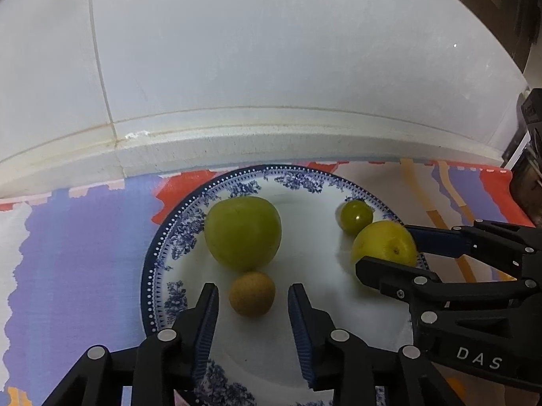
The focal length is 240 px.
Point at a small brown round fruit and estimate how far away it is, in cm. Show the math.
Pixel: (252, 292)
Edge pixels: (229, 288), (273, 299)
Apparent size = sqrt((273 - 229)**2 + (299 - 288)**2) = 45 px
Real size ~ 2.6 cm
Depth = focal length * real size / apparent size = 240 * 2.6 / 45 = 13.9 cm
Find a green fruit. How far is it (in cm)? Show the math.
Pixel: (241, 228)
Edge pixels: (205, 239), (281, 228)
Apparent size = sqrt((281 - 205)**2 + (239 - 228)**2) = 77 px
Real size ~ 4.6 cm
Depth = focal length * real size / apparent size = 240 * 4.6 / 77 = 14.3 cm
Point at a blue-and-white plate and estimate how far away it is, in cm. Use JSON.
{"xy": [254, 392], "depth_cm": 11.4}
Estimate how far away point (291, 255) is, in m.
0.177
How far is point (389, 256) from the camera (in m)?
0.133
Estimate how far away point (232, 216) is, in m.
0.137
